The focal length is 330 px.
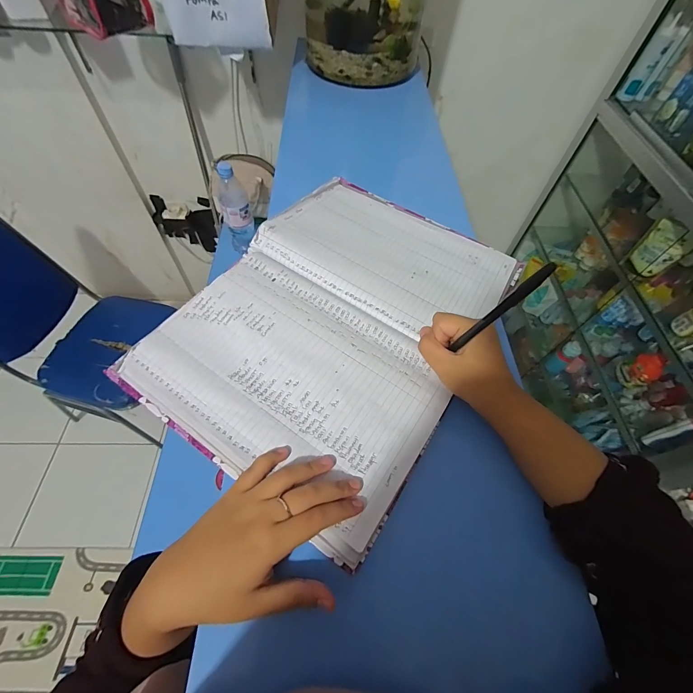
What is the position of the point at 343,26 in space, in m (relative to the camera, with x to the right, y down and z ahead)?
(-0.007, -0.748, 0.768)

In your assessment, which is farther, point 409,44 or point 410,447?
point 409,44

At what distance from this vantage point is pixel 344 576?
0.280m

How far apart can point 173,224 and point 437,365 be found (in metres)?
1.396

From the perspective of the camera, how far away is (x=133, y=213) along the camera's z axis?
139.7cm

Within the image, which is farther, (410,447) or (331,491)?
(410,447)

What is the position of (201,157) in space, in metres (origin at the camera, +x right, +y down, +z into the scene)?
(-0.480, -0.625, 1.089)

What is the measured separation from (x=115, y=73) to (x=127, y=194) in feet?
1.595

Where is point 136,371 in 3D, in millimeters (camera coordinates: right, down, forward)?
(-209, 24, 327)

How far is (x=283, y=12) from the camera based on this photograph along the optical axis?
2.830 ft

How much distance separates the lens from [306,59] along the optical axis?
0.761 meters

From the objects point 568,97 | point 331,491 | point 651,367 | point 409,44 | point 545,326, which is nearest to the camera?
point 331,491

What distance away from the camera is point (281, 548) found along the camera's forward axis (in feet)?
0.766

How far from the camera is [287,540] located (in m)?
0.235

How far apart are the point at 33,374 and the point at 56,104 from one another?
86.8 cm

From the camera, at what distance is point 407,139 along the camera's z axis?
88.7 centimetres

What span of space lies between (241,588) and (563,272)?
5.092 feet

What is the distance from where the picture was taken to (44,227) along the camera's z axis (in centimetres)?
139.9

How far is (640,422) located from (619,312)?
37.4 cm

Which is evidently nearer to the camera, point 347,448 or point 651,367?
point 347,448

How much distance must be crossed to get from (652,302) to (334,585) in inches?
49.78

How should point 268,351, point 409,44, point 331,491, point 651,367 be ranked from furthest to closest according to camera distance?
point 651,367, point 409,44, point 268,351, point 331,491

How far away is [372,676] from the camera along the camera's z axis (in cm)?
24.3
